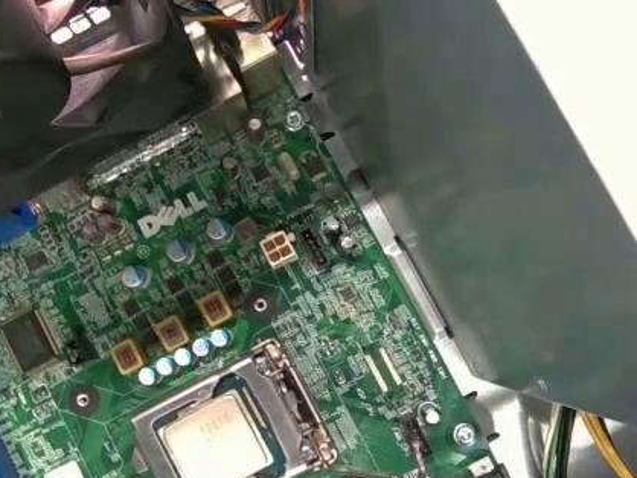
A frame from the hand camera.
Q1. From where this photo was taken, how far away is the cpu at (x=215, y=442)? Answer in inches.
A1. 8.3 inches.

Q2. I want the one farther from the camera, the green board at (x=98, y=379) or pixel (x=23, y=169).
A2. The green board at (x=98, y=379).

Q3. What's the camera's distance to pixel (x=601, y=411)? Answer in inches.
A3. 4.9 inches.

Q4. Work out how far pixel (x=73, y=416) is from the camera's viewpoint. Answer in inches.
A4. 8.5 inches.

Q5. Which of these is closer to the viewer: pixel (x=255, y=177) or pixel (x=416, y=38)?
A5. Pixel (x=416, y=38).

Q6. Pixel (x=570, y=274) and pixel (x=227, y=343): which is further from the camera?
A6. Pixel (x=227, y=343).

